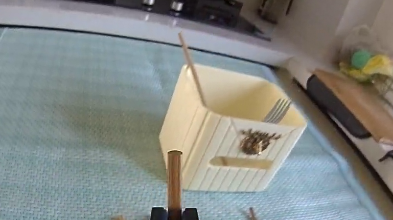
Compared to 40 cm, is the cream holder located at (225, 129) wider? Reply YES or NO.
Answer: NO
